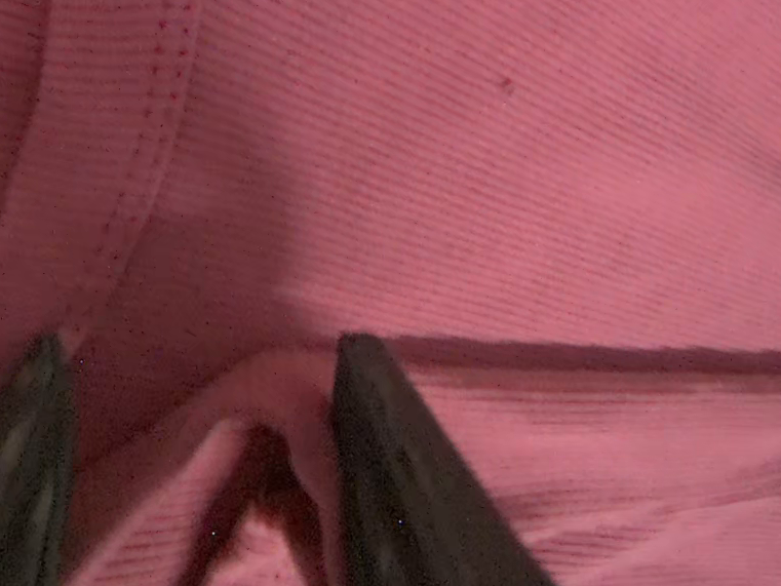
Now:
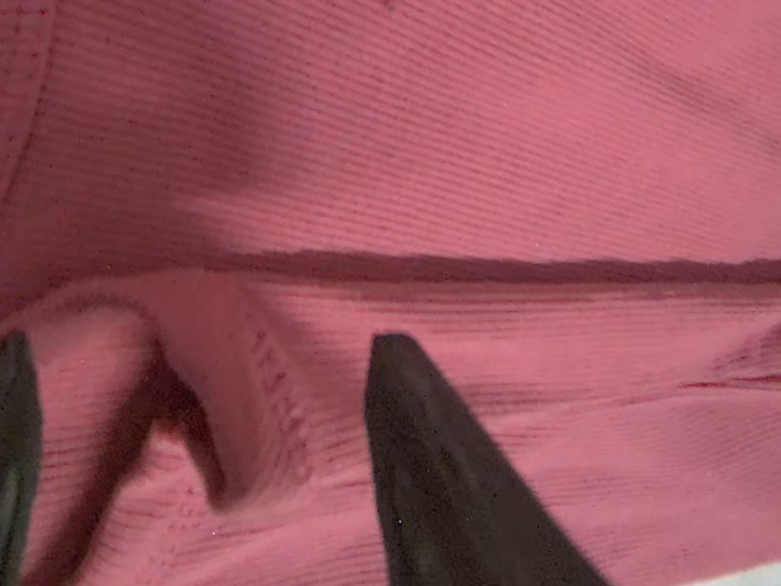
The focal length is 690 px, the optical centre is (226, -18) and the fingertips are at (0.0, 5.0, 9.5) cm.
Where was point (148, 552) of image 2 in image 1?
out of view
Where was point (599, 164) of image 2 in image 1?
[703, 253]
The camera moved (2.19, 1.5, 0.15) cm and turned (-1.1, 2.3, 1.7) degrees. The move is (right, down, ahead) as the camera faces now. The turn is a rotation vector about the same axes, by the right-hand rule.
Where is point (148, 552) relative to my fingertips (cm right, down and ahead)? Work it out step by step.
In image 1: out of view, so can't triangulate
Depth: about 11.7 cm
Right of the camera: about -1.3 cm
Down from the camera: about 9.1 cm
From the fingertips = (right, down, depth) - fingertips = (-1.3, 9.1, 11.7) - (0.0, 5.0, 9.5) = (-1.3, 4.1, 2.2) cm
Would the fingertips close on that exact spot? no
